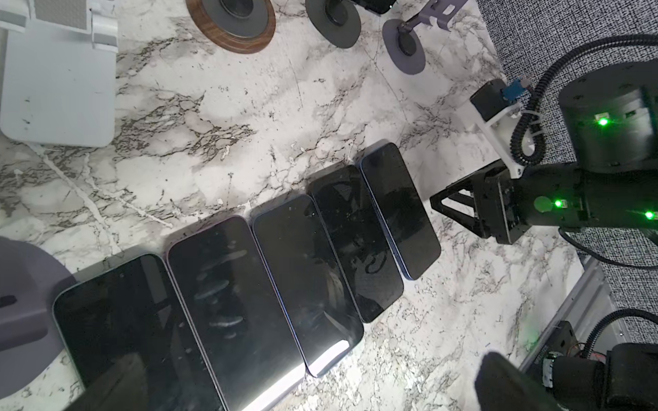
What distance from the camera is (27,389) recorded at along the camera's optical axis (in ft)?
0.674

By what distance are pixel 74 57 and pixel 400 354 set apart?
0.395 meters

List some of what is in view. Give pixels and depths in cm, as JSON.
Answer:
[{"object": "stand", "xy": [332, 15], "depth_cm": 40.9}]

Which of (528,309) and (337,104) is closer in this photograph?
(337,104)

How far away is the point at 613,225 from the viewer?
0.296 metres

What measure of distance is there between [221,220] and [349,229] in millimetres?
137

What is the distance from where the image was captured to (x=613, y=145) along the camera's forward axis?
10.09 inches

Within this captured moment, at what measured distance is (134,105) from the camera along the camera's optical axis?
26.6cm

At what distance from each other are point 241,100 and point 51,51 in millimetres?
151

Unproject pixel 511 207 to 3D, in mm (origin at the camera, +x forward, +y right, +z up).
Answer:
(344, 177, -1)

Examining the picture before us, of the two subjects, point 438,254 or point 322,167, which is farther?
point 438,254

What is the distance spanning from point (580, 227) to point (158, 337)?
0.361m

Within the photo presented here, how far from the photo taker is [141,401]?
0.300ft

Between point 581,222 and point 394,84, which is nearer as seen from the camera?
point 581,222

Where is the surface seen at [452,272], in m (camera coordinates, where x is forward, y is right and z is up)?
(0.456, 0.158, -0.079)

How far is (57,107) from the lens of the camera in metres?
0.229

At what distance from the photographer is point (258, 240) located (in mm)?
298

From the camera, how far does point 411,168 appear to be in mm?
450
